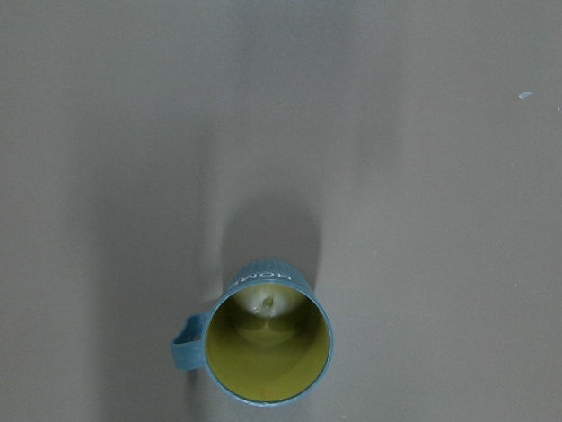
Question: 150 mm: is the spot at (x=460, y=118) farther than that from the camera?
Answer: Yes.

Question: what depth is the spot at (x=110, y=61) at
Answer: It's roughly 346 mm from the lens.

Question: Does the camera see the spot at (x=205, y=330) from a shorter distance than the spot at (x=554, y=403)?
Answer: Yes.

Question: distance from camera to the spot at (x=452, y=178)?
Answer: The spot at (x=452, y=178) sits about 362 mm away.

